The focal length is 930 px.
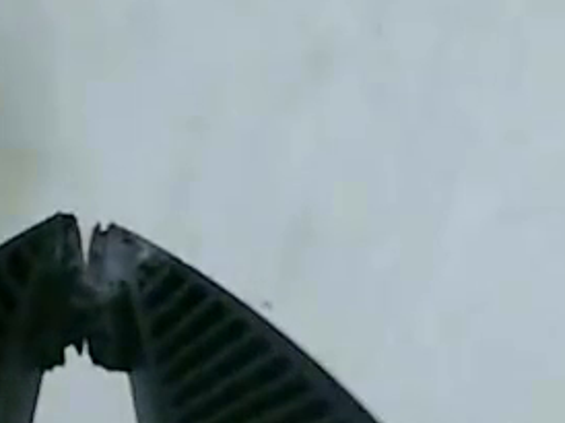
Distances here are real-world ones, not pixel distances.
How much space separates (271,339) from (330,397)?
0.036 ft

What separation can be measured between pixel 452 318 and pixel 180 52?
7.1 cm

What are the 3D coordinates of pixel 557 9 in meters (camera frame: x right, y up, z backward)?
(0.049, 0.036, -0.176)

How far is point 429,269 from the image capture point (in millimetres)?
177

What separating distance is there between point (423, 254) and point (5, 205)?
76mm

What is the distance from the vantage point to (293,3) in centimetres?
15.8

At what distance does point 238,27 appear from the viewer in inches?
6.13

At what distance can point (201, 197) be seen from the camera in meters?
0.159

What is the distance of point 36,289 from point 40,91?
0.141 ft

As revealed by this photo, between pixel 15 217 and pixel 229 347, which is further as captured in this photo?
pixel 15 217

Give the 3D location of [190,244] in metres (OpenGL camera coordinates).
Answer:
(-0.015, -0.006, -0.160)

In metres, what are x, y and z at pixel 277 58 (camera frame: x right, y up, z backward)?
(-0.001, 0.026, -0.159)

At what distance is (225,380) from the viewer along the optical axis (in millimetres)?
104

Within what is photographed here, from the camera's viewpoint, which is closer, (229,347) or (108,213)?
(229,347)

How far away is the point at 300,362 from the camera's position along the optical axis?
0.349 feet

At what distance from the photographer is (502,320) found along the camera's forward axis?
185 millimetres

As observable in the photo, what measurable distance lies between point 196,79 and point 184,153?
13 mm

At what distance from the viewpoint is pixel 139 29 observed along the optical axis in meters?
0.150

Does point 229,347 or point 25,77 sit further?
point 25,77

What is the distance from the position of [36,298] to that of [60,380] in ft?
0.152

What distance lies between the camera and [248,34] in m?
0.156
